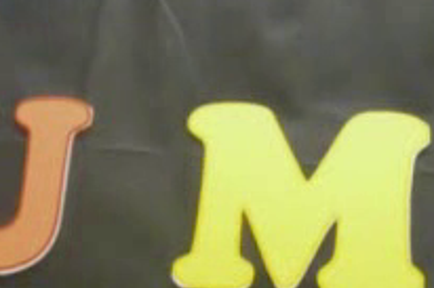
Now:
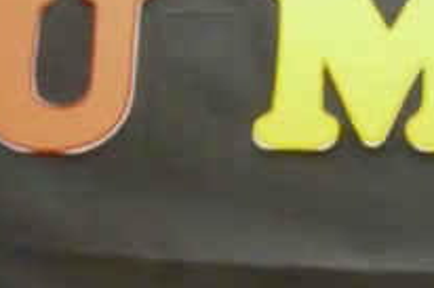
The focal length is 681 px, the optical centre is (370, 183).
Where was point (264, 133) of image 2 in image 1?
[183, 273]
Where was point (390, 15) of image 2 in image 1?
[308, 167]
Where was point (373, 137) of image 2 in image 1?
[286, 283]
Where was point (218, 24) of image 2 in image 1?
[144, 163]
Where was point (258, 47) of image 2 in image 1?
[181, 189]
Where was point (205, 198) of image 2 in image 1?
out of view
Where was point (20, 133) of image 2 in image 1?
out of view
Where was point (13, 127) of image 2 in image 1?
out of view
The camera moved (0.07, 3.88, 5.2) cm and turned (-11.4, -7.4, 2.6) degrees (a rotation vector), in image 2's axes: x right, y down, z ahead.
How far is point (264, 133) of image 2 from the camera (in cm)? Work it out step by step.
Match in image 1: (183, 273)
Lens distortion: too large to triangulate
Estimated depth ≈ 88.0 cm
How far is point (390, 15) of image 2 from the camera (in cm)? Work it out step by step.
Match in image 1: (308, 167)
Lens distortion: too large to triangulate
Estimated depth ≈ 85.4 cm
